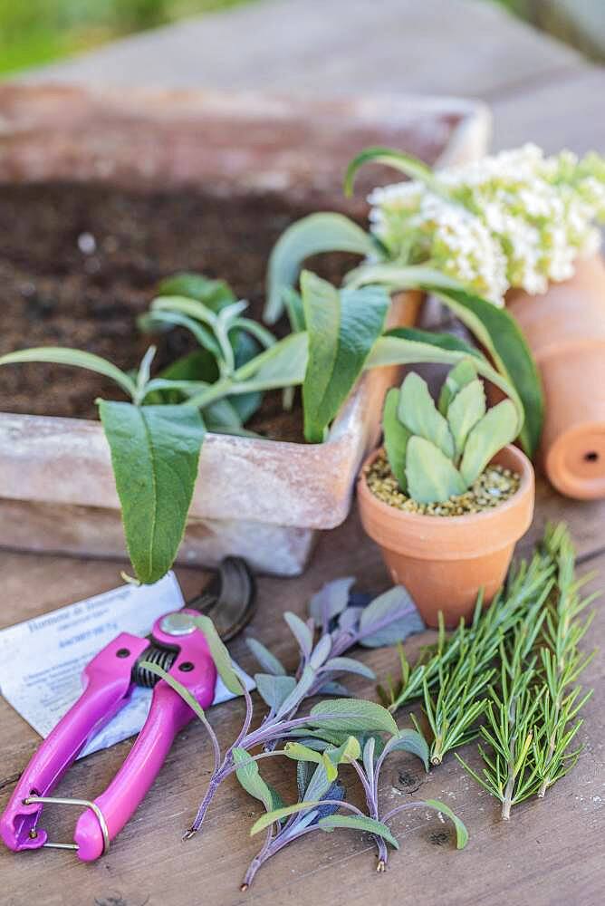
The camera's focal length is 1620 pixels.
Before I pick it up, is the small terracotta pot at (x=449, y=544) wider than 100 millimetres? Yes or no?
No
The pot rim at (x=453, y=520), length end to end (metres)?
Approx. 0.066 metres
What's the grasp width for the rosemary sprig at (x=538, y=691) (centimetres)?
Approx. 3.4 centimetres
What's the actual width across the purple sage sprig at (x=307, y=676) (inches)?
Approx. 2.8 inches
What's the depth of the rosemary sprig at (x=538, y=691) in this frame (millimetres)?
Approx. 612 millimetres
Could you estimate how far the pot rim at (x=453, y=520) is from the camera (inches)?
Approx. 24.5 inches
